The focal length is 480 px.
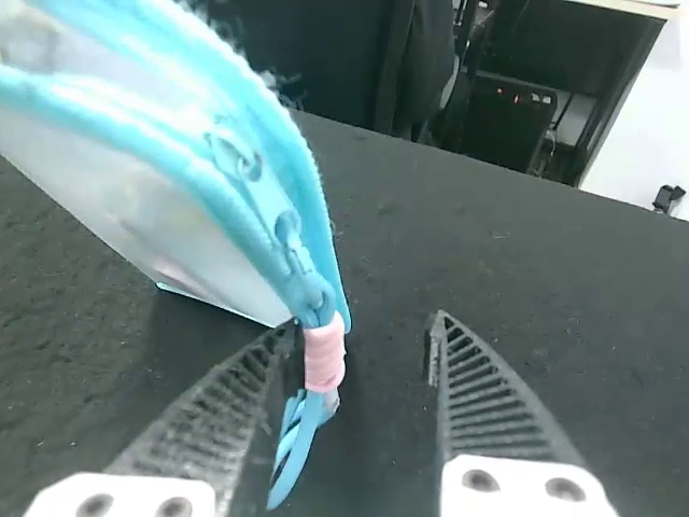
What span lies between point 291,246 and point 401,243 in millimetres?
223

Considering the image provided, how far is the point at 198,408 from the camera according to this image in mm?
95

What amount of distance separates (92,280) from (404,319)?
17.8 cm

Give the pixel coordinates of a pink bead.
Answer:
(324, 359)

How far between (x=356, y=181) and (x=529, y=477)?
315mm

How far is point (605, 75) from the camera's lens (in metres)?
1.316

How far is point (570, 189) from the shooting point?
39.8 cm

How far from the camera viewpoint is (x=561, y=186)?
0.399 m

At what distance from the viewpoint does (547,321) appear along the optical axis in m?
0.287

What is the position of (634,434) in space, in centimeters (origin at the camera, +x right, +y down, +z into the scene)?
(13.9, 8.7, 24.0)

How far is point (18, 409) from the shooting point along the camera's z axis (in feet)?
0.698

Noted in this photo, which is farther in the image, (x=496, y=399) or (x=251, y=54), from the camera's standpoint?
(x=251, y=54)

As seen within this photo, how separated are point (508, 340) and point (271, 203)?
208mm

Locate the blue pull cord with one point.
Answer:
(296, 432)

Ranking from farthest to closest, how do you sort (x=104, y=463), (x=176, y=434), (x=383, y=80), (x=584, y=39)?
(x=584, y=39) → (x=383, y=80) → (x=104, y=463) → (x=176, y=434)

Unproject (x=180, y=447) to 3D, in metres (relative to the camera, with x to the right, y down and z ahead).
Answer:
(-0.030, 0.033, 0.085)

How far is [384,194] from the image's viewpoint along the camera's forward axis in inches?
14.46

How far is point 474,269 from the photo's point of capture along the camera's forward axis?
0.314 meters

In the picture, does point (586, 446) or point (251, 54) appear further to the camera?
point (251, 54)
